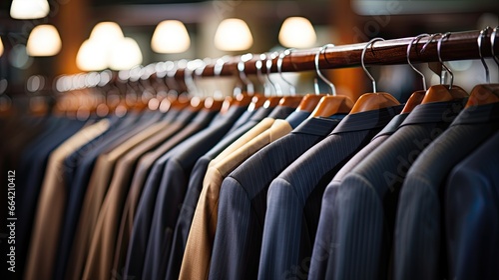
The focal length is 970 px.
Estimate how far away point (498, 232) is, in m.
1.484
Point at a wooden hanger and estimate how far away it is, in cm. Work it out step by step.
Pixel: (418, 93)
Endpoints: (411, 111), (417, 35)
Span in the image = sqrt((417 - 411)^2 + (111 - 35)^2) = 76 px
True span ≈ 13.8 cm
Distance = focal length * true span / span in the image = 970 * 13.8 / 76 = 176.1 cm
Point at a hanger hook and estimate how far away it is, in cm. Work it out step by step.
Pixel: (408, 56)
Endpoints: (414, 37), (424, 89)
Span in the image = sqrt((424 - 414)^2 + (89 - 37)^2) = 53 px
True span ≈ 9.4 cm
Distance = focal length * true span / span in the image = 970 * 9.4 / 53 = 172.0 cm
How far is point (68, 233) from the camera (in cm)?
246.1
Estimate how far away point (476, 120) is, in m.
1.568
